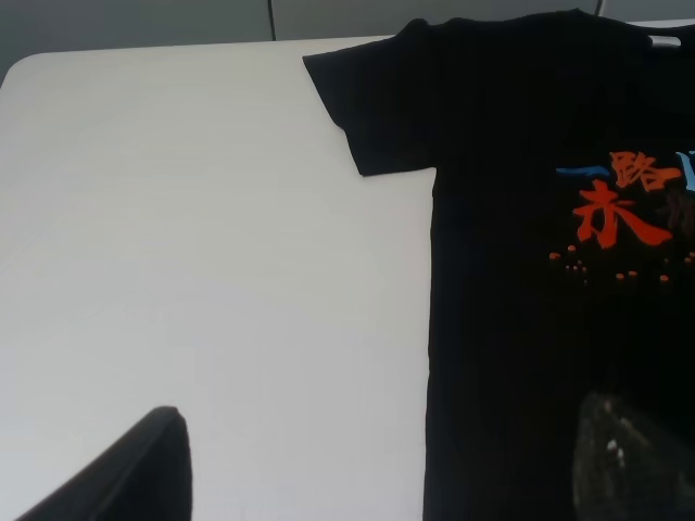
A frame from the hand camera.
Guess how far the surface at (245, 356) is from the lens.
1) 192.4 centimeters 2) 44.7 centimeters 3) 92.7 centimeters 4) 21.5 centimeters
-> 2
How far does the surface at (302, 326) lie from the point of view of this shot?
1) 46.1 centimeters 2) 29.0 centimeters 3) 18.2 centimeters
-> 1
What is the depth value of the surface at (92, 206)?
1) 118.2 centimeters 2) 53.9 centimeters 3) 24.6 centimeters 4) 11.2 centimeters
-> 2
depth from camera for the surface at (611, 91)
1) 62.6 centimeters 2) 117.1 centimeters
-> 1
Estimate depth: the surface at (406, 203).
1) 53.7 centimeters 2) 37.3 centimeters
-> 1
